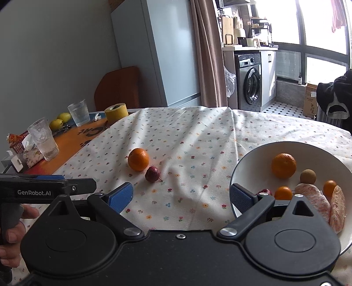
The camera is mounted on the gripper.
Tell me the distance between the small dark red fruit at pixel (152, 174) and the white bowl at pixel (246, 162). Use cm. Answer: approximately 14.7 cm
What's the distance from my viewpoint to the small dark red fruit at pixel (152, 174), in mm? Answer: approximately 261 mm
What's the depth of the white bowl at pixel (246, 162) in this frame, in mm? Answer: approximately 223 mm
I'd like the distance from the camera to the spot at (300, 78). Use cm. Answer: approximately 184.7 cm
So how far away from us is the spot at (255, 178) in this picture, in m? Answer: approximately 0.218 m
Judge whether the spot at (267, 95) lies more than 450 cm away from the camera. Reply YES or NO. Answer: NO
